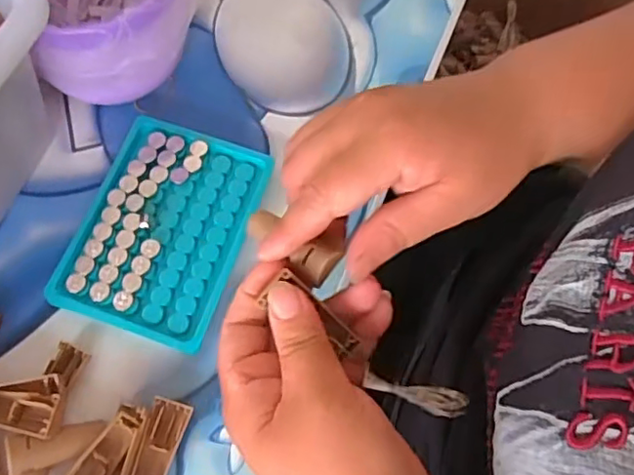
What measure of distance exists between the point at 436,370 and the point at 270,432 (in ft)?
0.55

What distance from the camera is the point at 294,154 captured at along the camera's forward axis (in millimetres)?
277

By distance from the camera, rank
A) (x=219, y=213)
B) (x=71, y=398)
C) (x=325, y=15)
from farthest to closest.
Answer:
1. (x=325, y=15)
2. (x=219, y=213)
3. (x=71, y=398)

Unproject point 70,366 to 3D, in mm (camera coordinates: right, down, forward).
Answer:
(-135, 71, 311)

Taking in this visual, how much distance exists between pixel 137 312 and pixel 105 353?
0.03 m

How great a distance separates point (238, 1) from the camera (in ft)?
1.43

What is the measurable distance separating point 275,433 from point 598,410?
0.12m

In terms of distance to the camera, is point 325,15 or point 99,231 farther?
point 325,15

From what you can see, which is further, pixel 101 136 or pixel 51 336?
pixel 101 136

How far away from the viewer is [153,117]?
1.233 feet

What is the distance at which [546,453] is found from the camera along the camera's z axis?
0.750ft

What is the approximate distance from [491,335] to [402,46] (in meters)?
0.22

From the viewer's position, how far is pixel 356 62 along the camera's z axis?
16.71 inches

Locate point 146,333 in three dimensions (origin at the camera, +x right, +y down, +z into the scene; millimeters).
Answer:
(-96, 53, 323)

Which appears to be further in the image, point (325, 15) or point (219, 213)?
point (325, 15)

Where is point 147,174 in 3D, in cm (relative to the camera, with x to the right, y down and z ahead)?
(-10.6, -3.9, 35.8)

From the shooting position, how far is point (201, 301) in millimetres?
337

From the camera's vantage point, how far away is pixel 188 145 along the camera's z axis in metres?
0.37

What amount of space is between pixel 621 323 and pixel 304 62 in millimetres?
267

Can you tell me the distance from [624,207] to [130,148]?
0.872 ft

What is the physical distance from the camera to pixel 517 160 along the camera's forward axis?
0.898 ft

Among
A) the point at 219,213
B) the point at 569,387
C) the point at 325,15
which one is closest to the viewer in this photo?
the point at 569,387

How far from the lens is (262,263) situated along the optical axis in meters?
0.28
